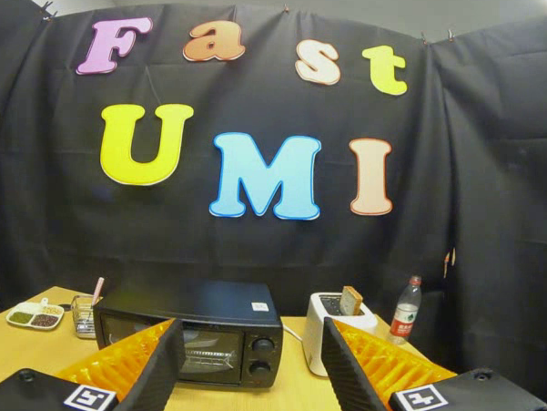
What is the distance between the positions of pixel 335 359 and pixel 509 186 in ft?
3.17

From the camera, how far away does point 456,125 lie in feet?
3.05

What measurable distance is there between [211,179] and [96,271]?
1.843 ft

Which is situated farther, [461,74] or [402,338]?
[461,74]

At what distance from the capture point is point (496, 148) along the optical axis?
2.517ft

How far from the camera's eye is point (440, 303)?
36.48 inches

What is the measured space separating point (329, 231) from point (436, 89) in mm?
834

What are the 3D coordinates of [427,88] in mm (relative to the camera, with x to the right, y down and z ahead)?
(670, -571, 1042)

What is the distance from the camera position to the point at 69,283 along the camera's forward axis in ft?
2.78

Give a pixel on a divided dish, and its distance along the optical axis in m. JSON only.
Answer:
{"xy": [35, 315], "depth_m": 0.515}

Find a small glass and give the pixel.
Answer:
[84, 315]

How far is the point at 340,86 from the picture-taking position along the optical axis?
1.03m

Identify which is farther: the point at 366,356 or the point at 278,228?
the point at 278,228

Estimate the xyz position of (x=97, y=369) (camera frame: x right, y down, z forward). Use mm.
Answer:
(-65, 72, 78)

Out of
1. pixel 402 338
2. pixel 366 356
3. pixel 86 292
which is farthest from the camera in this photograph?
pixel 86 292

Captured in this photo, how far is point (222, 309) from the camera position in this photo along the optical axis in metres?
0.51

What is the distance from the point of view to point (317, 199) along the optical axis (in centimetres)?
101.3

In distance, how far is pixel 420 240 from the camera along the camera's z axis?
3.302 feet

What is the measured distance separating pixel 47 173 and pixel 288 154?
891 millimetres
